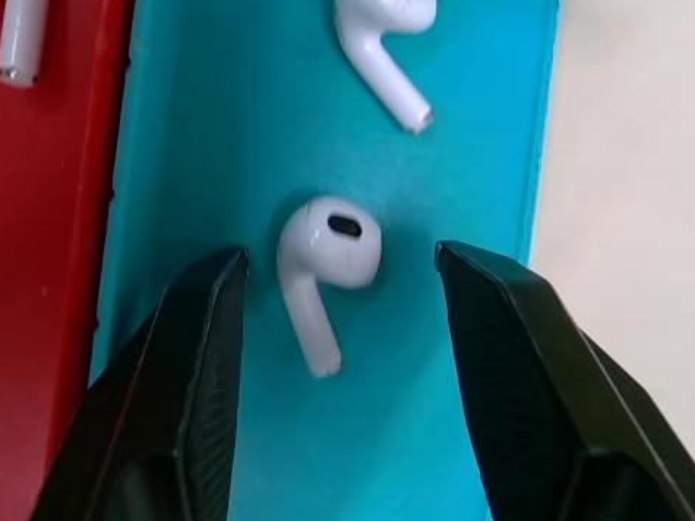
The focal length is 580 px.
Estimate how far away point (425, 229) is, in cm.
12.2
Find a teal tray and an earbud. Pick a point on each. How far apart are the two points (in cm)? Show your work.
Teal tray: pixel (249, 117), depth: about 11.6 cm
Earbud: pixel (329, 240), depth: about 10.7 cm
Difference across the image: about 2.9 cm
Depth difference = 11.6 - 10.7 = 0.9 cm
Distance = sqrt(difference across the image^2 + depth difference^2) = sqrt(2.9^2 + 0.9^2) = 3.0 cm
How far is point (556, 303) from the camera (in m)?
0.072
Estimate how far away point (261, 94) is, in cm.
11.7
